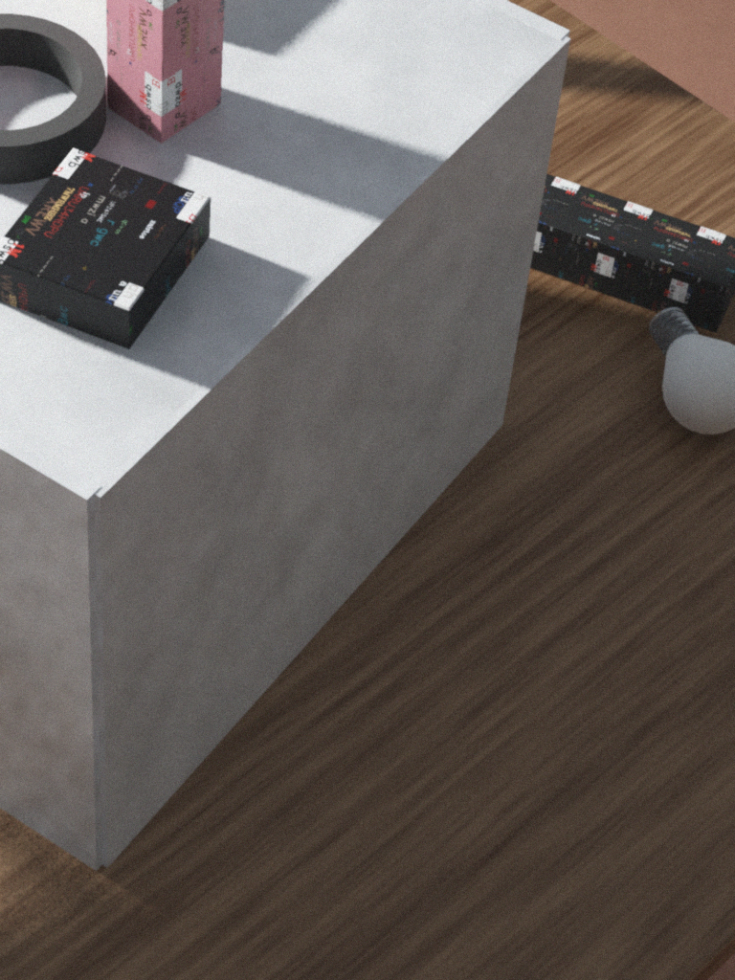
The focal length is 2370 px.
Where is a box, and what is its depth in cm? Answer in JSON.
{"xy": [634, 253], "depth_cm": 152.1}
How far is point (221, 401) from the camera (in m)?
1.080
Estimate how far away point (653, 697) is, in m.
1.349
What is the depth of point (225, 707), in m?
1.287
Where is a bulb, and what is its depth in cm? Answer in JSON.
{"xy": [696, 374], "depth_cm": 144.3}
